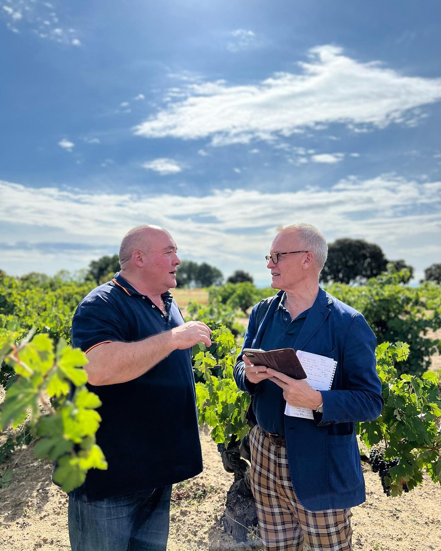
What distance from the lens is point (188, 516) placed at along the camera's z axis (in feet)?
12.8

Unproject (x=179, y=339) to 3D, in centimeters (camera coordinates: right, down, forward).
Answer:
(-19, 31, 207)

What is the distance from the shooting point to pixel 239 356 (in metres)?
2.90

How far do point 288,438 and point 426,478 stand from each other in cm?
335

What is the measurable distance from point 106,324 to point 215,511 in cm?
275

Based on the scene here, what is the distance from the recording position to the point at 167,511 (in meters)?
2.48

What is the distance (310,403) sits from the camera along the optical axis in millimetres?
2176

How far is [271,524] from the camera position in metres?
2.58

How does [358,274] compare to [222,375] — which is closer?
[222,375]

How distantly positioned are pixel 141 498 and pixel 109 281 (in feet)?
3.90

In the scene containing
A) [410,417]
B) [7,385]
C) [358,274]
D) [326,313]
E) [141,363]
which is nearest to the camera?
[141,363]

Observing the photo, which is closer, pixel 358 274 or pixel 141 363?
pixel 141 363

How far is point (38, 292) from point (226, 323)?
7686 mm

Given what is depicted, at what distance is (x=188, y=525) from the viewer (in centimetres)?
377

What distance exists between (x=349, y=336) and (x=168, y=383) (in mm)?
999

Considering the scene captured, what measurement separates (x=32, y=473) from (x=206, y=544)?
7.90 feet

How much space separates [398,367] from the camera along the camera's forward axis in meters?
9.00

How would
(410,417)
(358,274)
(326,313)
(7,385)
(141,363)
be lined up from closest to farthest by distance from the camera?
(141,363) → (326,313) → (410,417) → (7,385) → (358,274)

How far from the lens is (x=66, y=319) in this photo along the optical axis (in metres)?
6.85

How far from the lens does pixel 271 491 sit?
2.53 meters

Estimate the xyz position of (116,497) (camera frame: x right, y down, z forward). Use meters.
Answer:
(-0.53, 1.12, 2.18)

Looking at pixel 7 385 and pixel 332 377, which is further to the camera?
pixel 7 385

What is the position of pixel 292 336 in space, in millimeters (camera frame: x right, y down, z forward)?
(412, 350, 2459)
